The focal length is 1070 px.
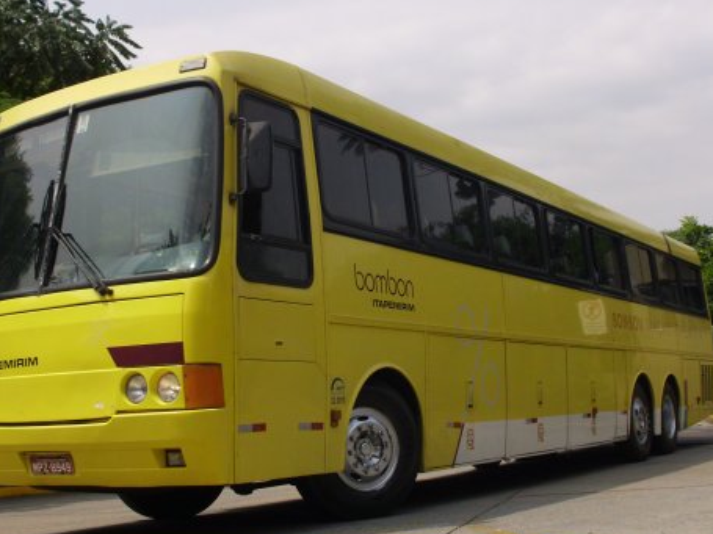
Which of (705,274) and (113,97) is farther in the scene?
(705,274)

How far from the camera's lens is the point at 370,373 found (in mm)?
8357

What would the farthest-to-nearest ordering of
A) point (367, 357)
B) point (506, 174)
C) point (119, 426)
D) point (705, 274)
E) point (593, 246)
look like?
point (705, 274)
point (593, 246)
point (506, 174)
point (367, 357)
point (119, 426)

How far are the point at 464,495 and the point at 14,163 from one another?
17.8ft

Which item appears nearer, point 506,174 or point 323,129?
point 323,129

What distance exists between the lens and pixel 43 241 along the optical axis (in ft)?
25.1

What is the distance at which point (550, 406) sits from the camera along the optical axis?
11875 millimetres

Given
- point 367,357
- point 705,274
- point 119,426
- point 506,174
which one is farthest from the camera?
point 705,274

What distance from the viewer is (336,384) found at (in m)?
7.95

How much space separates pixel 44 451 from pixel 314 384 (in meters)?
1.92

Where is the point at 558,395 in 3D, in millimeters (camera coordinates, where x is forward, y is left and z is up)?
(12112, -2259, -1436)

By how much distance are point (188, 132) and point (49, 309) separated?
1.56 metres

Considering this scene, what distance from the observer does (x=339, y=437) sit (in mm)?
7875

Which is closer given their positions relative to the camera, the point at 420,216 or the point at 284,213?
the point at 284,213

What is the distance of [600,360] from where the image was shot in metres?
13.6

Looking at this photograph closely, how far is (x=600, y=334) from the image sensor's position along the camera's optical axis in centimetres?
1373

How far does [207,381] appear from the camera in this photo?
679 cm

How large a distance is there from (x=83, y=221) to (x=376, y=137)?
279 centimetres

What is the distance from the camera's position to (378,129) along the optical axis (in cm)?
920

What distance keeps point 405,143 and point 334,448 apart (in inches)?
122

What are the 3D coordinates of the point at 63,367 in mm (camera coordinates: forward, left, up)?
(7221, 1982, -678)

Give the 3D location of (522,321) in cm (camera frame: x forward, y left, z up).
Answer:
(1136, -174, -58)

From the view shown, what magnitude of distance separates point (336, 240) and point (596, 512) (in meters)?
2.86
